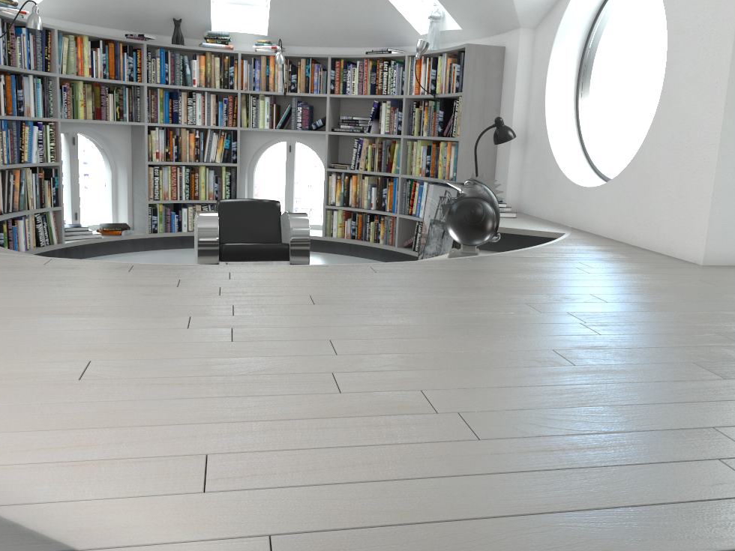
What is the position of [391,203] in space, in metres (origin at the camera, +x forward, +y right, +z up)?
(6.66, 0.24, 0.72)

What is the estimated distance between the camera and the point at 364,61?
6589mm

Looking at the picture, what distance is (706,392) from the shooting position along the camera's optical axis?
1634mm

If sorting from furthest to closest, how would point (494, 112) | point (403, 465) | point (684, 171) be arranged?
point (494, 112), point (684, 171), point (403, 465)

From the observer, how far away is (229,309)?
7.11ft

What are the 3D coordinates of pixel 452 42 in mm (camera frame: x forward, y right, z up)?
(6241, 808, 2215)

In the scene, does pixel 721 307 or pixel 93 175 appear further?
pixel 93 175

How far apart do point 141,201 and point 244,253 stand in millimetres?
2407

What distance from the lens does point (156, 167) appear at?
668 cm

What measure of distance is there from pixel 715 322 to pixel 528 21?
3.58 m

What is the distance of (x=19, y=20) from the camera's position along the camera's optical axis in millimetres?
5230

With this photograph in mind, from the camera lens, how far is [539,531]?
3.36 feet

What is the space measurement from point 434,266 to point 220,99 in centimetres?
484

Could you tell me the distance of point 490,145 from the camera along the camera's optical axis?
18.6ft

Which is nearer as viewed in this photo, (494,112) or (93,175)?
(494,112)

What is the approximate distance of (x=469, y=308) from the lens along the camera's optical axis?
2329 mm

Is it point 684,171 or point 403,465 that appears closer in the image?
point 403,465

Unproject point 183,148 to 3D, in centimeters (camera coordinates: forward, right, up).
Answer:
(679, -189, 131)

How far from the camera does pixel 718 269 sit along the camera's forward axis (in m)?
3.32

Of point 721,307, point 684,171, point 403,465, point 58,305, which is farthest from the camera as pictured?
point 684,171

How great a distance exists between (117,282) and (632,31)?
3037cm

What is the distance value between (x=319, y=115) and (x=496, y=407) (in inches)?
240

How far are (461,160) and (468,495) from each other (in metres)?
4.77
